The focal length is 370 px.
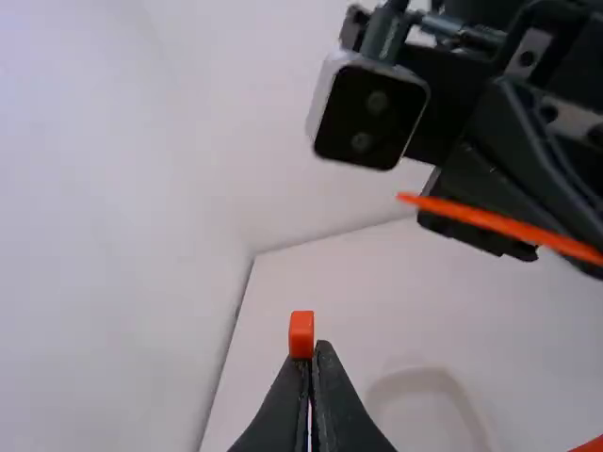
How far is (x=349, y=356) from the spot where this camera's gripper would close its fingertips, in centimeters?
55.0

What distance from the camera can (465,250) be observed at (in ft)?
2.516

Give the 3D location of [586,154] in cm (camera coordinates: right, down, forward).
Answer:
(9.8, -2.6, 12.8)

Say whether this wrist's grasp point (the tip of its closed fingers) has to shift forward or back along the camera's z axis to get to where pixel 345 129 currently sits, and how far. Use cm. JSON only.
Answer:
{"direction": "forward", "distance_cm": 5.6}

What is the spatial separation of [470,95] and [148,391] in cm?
52.6

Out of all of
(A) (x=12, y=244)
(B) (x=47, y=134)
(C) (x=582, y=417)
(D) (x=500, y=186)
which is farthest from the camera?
(B) (x=47, y=134)

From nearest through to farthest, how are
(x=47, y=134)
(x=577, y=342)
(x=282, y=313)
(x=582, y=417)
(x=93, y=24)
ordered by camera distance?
(x=582, y=417), (x=47, y=134), (x=577, y=342), (x=93, y=24), (x=282, y=313)

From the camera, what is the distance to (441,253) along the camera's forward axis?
0.785 meters

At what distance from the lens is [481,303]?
62.5 cm

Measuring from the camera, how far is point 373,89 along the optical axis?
14.4cm

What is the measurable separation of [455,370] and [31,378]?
1.580 feet

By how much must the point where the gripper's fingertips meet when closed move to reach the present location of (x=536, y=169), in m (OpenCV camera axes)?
(0.067, -0.052, 0.013)

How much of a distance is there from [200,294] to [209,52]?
52.6 cm

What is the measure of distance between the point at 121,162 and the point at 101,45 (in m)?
0.215

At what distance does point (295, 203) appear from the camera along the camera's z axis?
97.3cm

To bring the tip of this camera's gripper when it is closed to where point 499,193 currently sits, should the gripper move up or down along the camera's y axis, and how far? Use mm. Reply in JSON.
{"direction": "up", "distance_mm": 46}

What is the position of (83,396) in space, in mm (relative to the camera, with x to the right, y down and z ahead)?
(-249, 184, 400)

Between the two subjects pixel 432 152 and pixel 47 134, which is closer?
pixel 432 152

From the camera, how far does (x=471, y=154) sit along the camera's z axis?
5.48 inches

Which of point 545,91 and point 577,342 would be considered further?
point 577,342

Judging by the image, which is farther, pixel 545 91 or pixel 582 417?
pixel 582 417

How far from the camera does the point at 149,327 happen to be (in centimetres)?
53.7

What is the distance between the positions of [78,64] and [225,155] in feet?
1.304

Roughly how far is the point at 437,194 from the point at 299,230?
2.790 ft

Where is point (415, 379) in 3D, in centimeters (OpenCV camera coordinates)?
(14.5, 20.7, 50.6)

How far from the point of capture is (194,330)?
64.9 centimetres

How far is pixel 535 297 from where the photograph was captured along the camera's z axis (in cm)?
60.0
